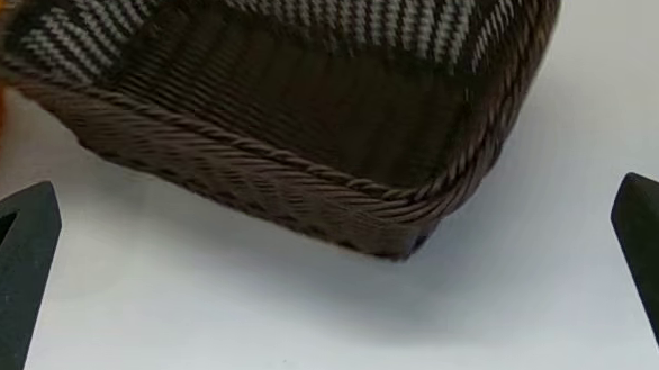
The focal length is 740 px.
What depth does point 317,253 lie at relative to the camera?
43.8cm

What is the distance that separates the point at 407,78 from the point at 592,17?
6.95 inches

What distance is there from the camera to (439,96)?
1.737 feet

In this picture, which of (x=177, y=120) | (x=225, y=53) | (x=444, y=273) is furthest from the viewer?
(x=225, y=53)

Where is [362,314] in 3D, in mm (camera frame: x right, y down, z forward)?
(17, 73, 415)

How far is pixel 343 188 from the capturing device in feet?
1.154

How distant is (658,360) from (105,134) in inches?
13.36

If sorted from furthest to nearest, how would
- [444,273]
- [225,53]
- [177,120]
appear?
1. [225,53]
2. [444,273]
3. [177,120]

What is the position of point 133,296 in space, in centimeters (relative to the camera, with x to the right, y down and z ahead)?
(-11.2, 6.4, 40.4)

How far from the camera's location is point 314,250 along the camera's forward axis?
439 mm

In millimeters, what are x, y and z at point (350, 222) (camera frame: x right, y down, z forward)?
(9, 20, 382)

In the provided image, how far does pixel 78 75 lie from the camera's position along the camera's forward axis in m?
0.472

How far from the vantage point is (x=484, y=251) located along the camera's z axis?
0.454 m

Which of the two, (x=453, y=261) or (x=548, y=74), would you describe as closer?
(x=453, y=261)

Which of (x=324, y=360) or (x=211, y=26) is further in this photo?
(x=211, y=26)

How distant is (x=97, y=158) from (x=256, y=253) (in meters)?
0.129

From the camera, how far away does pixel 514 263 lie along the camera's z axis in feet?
1.478

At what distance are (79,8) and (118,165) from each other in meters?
0.109

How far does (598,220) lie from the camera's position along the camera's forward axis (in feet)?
1.570

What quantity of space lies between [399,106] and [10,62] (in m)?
0.260

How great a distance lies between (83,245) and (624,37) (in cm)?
43.8

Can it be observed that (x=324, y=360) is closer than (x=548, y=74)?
Yes

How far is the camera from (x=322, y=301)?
417mm
